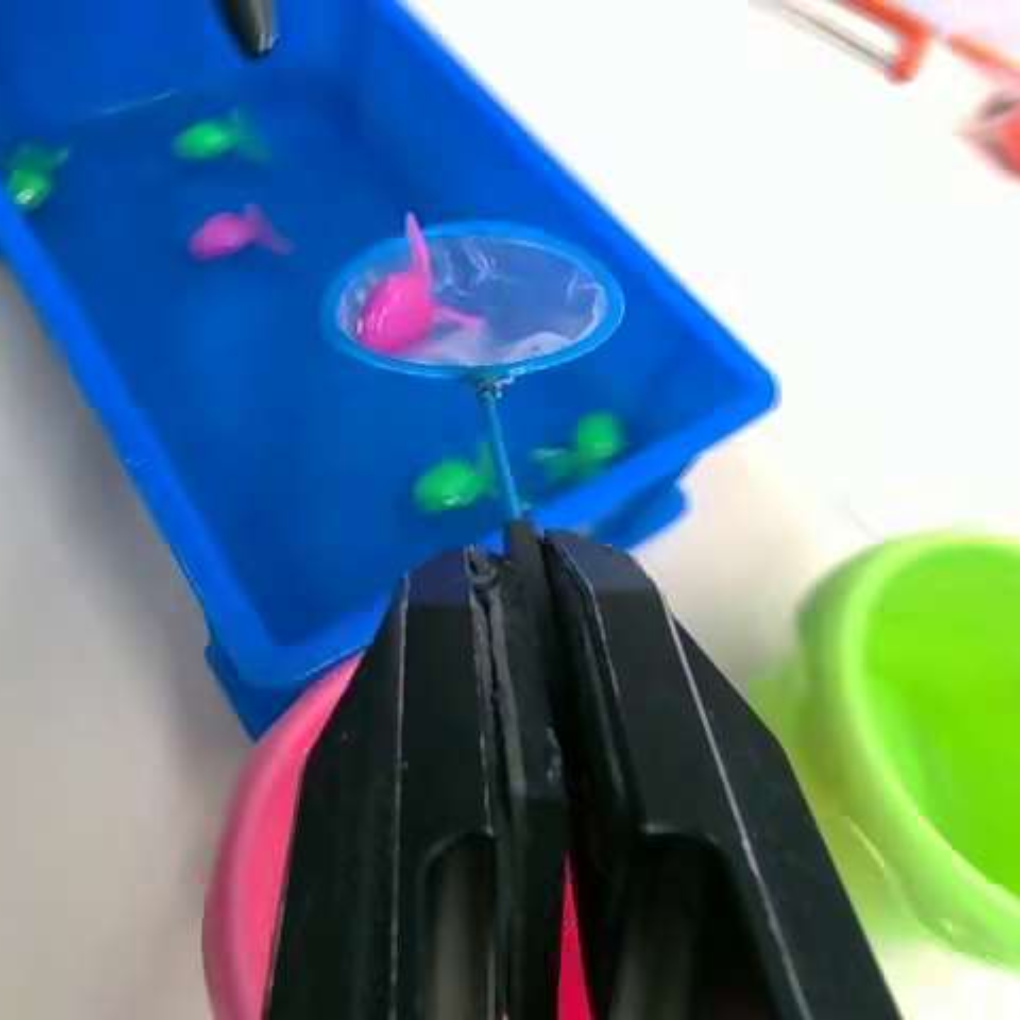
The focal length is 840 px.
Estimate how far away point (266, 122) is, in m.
0.383
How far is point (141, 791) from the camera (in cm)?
23.9
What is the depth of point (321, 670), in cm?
20.1
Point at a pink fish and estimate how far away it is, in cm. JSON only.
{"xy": [398, 313], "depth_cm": 21.6}
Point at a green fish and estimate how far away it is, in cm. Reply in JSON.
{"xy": [209, 139], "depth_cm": 36.6}
